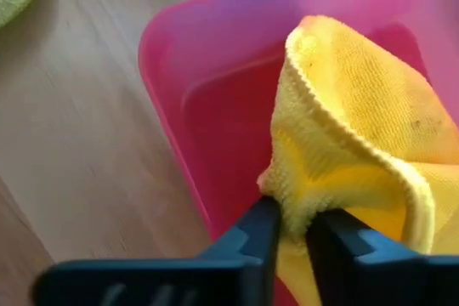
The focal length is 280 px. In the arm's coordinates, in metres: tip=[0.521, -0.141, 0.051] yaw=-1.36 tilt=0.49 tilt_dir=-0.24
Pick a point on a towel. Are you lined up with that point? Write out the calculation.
Towel: pixel (9, 12)
Where the gripper would land: (261, 193)
Error right in the picture ≈ -0.121 m
Error up in the picture ≈ 0.082 m
Picture right, in the arm's axes = (cos(yaw), sin(yaw)) = (cos(-1.36), sin(-1.36)) = (0.209, -0.978)
Picture up, in the arm's axes = (-sin(yaw), cos(yaw)) = (0.978, 0.209)
Move = error right × picture right + error up × picture up = -0.121 × (0.209, -0.978) + 0.082 × (0.978, 0.209) = (0.055, 0.135) m
Goal = tip + move = (0.521, -0.141) + (0.055, 0.135) = (0.576, -0.006) m
Distance to move = √(0.055² + 0.135²) = 0.146 m
Lined up (within 0.02 m)? 0.146 ≥ 0.02, so no
